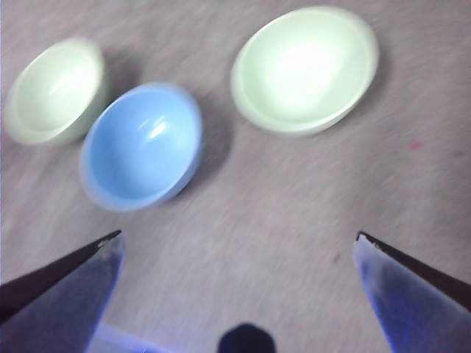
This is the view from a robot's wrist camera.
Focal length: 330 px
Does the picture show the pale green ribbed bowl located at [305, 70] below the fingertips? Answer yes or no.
No.
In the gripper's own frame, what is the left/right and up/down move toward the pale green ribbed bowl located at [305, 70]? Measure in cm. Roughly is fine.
The in-plane displacement from the gripper axis to the pale green ribbed bowl located at [305, 70] amounts to 8 cm right and 5 cm up.
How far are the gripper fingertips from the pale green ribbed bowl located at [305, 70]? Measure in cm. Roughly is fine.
The fingertips are 30 cm from the pale green ribbed bowl located at [305, 70].
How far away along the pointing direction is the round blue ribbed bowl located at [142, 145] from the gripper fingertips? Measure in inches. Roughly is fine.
Approx. 11 in.
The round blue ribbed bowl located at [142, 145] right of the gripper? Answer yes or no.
no
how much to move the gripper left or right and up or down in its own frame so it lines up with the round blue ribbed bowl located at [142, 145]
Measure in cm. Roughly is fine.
The in-plane displacement from the gripper axis to the round blue ribbed bowl located at [142, 145] amounts to 12 cm left and 4 cm down.
